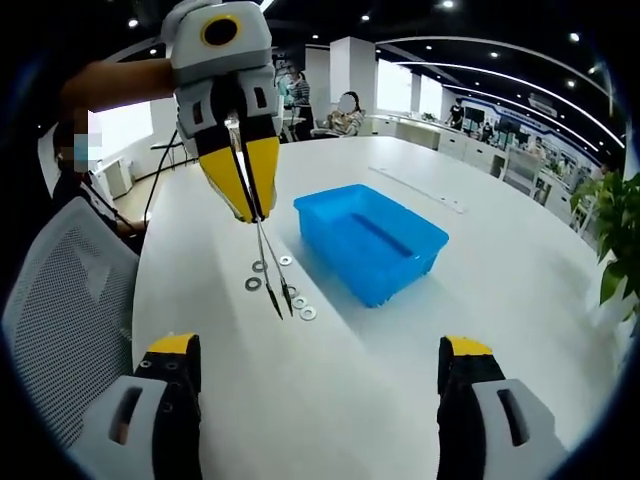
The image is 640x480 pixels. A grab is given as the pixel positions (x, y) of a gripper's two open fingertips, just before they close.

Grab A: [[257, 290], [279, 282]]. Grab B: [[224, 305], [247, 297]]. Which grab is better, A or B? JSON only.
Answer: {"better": "A", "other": "misses"}

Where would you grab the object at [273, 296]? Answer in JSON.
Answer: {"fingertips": [[256, 288], [279, 282]]}

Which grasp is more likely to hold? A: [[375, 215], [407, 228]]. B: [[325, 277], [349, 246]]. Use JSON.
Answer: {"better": "B", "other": "too_narrow"}

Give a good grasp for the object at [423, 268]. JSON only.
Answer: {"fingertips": [[385, 264], [402, 317]]}

